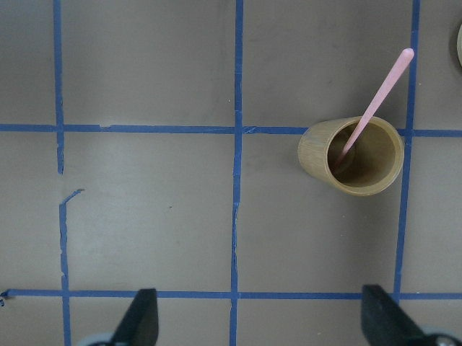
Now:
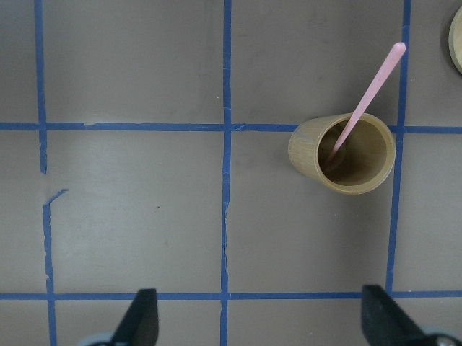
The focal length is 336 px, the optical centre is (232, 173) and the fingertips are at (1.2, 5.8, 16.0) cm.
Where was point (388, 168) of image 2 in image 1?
[397, 170]
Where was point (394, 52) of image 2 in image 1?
[403, 57]
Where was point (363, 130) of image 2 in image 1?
[372, 133]
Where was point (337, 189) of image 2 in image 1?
[346, 191]
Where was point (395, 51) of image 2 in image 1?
[403, 57]
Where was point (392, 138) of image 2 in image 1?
[400, 141]
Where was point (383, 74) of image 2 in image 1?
[392, 79]
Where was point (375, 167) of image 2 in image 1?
[384, 169]
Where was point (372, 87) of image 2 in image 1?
[381, 91]
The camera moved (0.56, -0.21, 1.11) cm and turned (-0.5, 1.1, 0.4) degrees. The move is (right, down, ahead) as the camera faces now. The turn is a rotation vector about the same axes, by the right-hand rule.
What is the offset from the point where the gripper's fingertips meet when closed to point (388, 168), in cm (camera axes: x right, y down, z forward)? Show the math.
Same point in image 1: (397, 170)
Lens distortion: small
Corrected for the turn = (397, 170) rotated by (0.5, -1.1, -0.4) degrees = (389, 166)
Parallax in y = 166 - 168 = -2 px, too small to triangulate
Depth ≈ 33.7 cm
Right of the camera = (x - centre x) * depth / focal length = (388 - 232) * 33.7 / 336 = 15.6 cm
Down from the camera = (y - centre y) * depth / focal length = (168 - 173) * 33.7 / 336 = -0.5 cm
From the fingertips = (right, down, depth) - fingertips = (15.6, -0.5, 33.7) - (1.2, 5.8, 16.0) = (14.4, -6.3, 17.7) cm
Between the fingers? no
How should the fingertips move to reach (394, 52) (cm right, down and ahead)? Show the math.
Same point in image 1: (403, 57)
Lens distortion: small
Corrected for the turn = (403, 57) rotated by (0.5, -1.1, -0.4) degrees = (395, 54)
Parallax in y = 54 - 52 = 2 px, too small to triangulate
Depth ≈ 24.3 cm
Right of the camera = (x - centre x) * depth / focal length = (394 - 232) * 24.3 / 336 = 11.7 cm
Down from the camera = (y - centre y) * depth / focal length = (52 - 173) * 24.3 / 336 = -8.8 cm
From the fingertips = (right, down, depth) - fingertips = (11.7, -8.8, 24.3) - (1.2, 5.8, 16.0) = (10.5, -14.6, 8.3) cm
Between the fingers? no
